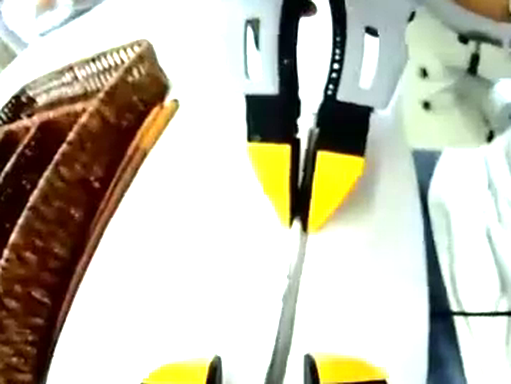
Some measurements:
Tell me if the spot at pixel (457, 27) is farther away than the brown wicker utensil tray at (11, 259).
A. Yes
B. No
A. Yes
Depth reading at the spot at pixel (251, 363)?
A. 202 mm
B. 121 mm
B. 121 mm
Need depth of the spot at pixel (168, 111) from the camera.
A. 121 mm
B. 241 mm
B. 241 mm
